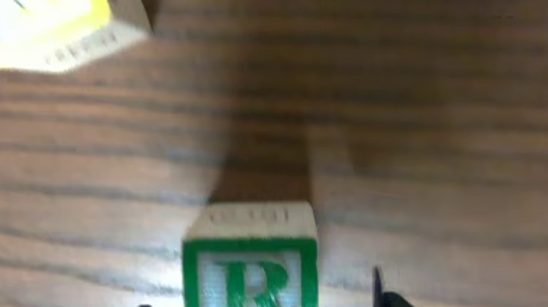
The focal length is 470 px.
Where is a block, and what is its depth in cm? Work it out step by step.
Pixel: (250, 250)
Edges: (183, 276), (316, 276)
Size in pixels = 316 - 183 = 133 px
Actual size ≈ 3.1 cm
Depth = focal length * actual size / size in pixels = 470 * 3.1 / 133 = 11.0 cm
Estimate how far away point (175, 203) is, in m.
0.133
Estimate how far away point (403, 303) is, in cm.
8.7
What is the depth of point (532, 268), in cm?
12.8
